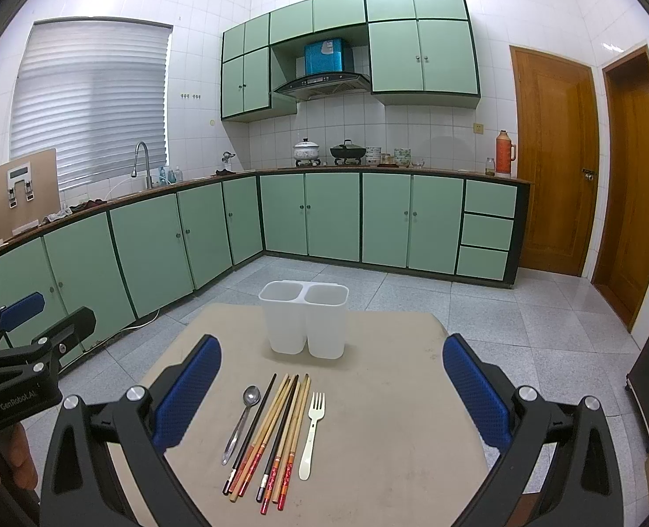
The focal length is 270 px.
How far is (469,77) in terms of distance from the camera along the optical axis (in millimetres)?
1309

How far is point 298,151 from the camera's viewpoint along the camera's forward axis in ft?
7.196

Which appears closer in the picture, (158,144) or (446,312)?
(446,312)

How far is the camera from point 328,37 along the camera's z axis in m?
1.694

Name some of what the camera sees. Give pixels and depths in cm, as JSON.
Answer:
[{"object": "holder", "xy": [305, 318], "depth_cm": 45.5}]

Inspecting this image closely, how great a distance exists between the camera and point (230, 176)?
6.405 feet

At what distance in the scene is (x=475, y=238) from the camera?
64.45 inches

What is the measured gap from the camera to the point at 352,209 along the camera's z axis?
1975 millimetres

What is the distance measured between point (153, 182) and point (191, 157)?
0.473 metres

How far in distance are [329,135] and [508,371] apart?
2354 millimetres

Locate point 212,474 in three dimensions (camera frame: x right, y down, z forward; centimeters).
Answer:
(-14.8, 27.5, 24.8)

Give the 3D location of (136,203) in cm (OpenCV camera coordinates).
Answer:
(-109.2, -34.5, 125.9)

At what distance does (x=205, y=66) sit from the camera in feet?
6.269

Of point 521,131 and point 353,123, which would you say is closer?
point 521,131

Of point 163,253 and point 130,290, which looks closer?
point 130,290

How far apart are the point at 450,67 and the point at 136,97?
2.357m

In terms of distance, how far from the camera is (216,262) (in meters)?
1.928

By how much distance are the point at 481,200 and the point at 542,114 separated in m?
1.140
